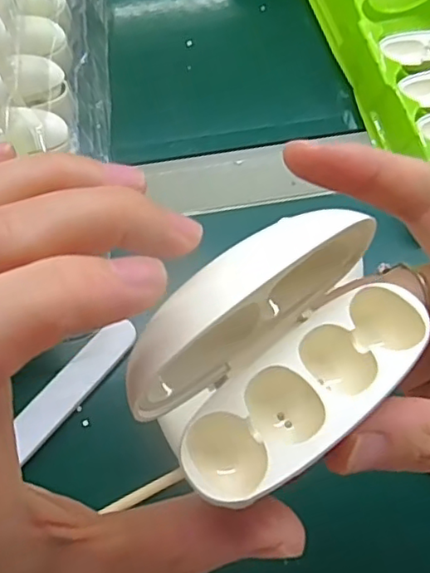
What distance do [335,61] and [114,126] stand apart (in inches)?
6.35

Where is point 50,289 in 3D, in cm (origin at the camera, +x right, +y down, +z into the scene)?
(-2.6, 0.0, 8.9)

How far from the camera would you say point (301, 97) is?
15.35 inches

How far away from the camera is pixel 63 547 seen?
0.13 m

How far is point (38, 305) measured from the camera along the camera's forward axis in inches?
3.46

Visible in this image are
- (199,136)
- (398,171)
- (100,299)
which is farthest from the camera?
(199,136)

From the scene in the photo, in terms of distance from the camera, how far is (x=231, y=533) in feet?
0.40

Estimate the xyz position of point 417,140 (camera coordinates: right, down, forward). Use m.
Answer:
(0.120, -0.088, 0.347)

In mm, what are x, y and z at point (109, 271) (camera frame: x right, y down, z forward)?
(-18, -3, 97)

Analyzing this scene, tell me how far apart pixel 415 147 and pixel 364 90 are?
0.187 ft

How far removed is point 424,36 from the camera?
1.266 ft

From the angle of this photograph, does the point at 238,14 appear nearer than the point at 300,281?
No

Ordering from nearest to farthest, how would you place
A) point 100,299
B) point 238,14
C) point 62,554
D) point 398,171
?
point 100,299
point 62,554
point 398,171
point 238,14

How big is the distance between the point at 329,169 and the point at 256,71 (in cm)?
27.7

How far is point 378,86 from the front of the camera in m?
0.37

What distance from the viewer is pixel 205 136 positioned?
373mm

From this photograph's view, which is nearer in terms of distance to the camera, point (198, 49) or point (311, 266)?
point (311, 266)

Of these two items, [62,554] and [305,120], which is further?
[305,120]

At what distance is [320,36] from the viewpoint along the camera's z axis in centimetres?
40.3

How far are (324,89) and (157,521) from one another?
335 millimetres

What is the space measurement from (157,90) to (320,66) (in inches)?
4.55

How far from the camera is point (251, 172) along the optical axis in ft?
1.19

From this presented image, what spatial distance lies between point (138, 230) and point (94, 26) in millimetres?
296
